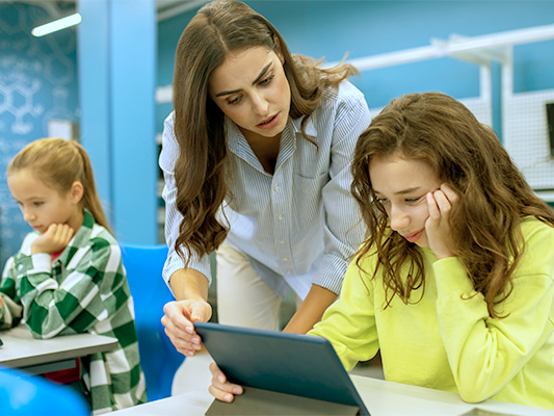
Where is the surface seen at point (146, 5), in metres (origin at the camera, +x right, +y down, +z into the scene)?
(-0.73, -1.13, 3.79)

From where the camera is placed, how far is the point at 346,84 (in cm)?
152

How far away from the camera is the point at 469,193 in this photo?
1042 mm

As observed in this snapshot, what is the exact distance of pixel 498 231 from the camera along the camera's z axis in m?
1.04

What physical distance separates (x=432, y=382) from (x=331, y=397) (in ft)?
1.15

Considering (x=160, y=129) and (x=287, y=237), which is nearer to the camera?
(x=287, y=237)

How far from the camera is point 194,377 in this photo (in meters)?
3.54

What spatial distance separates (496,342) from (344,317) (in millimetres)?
305

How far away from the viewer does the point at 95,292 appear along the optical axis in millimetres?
1734

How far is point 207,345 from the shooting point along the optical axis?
37.3 inches

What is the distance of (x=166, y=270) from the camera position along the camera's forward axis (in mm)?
1515

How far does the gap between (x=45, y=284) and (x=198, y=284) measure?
52 cm

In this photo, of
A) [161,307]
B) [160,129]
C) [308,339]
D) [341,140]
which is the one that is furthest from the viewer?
[160,129]

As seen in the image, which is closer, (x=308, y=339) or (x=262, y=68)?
(x=308, y=339)

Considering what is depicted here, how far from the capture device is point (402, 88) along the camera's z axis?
545 centimetres

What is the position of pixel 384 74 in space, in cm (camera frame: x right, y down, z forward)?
(87, -109, 557)

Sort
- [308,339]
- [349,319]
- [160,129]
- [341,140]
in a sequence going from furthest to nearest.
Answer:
[160,129] → [341,140] → [349,319] → [308,339]

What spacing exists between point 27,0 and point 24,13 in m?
0.12

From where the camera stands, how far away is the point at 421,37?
5.33 meters

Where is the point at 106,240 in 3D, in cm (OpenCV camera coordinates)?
(-45, 9, 181)

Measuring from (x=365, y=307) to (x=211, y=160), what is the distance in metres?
0.47

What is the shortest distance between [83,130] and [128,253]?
84.0 inches

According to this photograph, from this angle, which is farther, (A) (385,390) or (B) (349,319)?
(B) (349,319)
